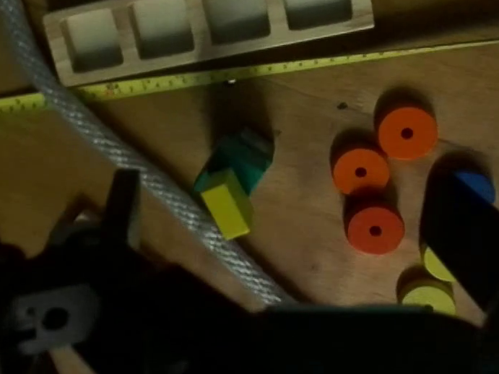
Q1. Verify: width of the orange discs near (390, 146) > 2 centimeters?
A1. Yes.

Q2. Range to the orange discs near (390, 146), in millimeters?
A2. Relative to the camera, the orange discs near (390, 146) sits at a depth of 343 millimeters.

